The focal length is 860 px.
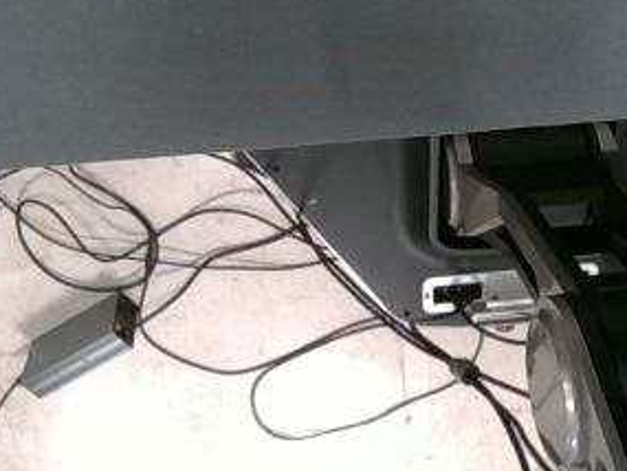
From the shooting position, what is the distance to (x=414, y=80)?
0.727ft

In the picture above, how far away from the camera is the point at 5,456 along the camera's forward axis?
1605 mm

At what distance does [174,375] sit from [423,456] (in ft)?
1.67

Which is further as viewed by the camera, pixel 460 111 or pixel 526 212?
pixel 526 212

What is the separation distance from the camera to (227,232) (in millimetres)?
1308

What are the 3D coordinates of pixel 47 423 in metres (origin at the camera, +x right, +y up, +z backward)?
(-0.479, -0.337, -1.552)

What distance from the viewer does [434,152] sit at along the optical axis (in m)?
0.86

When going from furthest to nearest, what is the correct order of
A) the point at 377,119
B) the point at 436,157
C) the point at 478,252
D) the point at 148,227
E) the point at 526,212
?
the point at 148,227
the point at 478,252
the point at 436,157
the point at 526,212
the point at 377,119

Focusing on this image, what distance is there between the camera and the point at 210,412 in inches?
61.13

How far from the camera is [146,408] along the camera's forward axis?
153.7cm

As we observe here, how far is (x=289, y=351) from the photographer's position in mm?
1463

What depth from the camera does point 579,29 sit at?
216mm

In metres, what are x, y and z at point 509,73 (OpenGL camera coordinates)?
(0.051, 0.042, -0.222)

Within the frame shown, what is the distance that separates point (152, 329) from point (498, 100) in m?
1.25

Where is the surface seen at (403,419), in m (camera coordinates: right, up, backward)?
(0.164, -0.333, -1.583)

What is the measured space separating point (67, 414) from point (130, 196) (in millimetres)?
500

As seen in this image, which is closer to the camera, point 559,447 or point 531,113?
point 531,113

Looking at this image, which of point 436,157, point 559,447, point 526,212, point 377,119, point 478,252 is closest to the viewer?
point 377,119

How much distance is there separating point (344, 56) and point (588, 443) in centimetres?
36.0

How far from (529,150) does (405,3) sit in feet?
2.17

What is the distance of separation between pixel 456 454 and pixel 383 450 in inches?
5.55

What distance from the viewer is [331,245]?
95.1 centimetres

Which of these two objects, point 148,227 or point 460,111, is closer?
point 460,111
